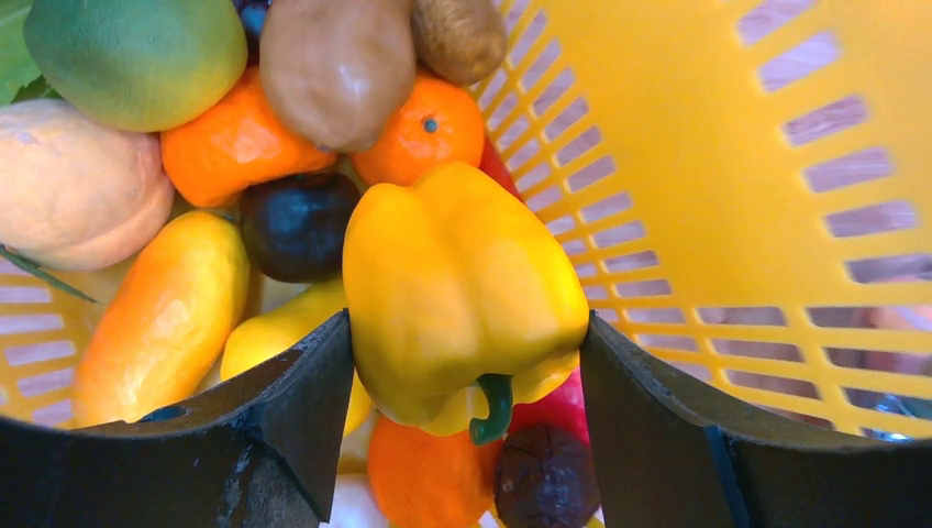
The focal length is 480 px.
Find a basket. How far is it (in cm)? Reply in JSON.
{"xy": [710, 125], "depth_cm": 16.6}
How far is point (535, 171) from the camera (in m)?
0.274
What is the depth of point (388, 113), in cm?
19.5
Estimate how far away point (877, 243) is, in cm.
13.4
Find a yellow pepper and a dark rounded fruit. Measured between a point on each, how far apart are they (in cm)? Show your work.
Yellow pepper: pixel (467, 297), depth: about 12.3 cm
Dark rounded fruit: pixel (296, 209), depth: about 22.6 cm
Offset in the image plane: about 9.0 cm
Depth offset = 22.6 - 12.3 = 10.3 cm
Total distance = sqrt(offset in the image plane^2 + depth offset^2) = sqrt(9.0^2 + 10.3^2) = 13.7 cm
